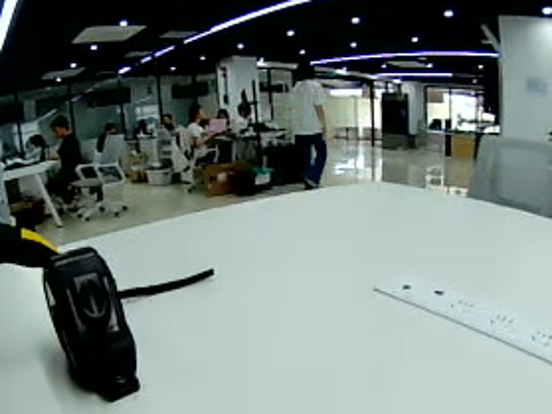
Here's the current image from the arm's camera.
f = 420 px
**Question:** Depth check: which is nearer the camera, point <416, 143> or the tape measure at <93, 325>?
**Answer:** Depth-wise, of point <416, 143> and the tape measure at <93, 325>, the nearer is the tape measure at <93, 325>.

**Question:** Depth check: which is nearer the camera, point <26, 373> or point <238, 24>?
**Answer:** Depth-wise, of point <26, 373> and point <238, 24>, the nearer is point <26, 373>.

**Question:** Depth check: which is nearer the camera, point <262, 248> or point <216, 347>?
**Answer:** Depth-wise, of point <262, 248> and point <216, 347>, the nearer is point <216, 347>.

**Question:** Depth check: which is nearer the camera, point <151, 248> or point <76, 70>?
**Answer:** Depth-wise, of point <151, 248> and point <76, 70>, the nearer is point <151, 248>.

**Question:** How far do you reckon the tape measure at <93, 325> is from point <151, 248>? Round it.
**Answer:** The estimated distance from point <151, 248> to the tape measure at <93, 325> is 33 cm.

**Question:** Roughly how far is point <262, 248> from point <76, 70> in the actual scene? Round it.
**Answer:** Measured point to point, point <262, 248> and point <76, 70> are 628 cm apart.

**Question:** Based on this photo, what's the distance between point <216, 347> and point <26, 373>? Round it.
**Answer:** The direct distance between point <216, 347> and point <26, 373> works out to 15 cm.

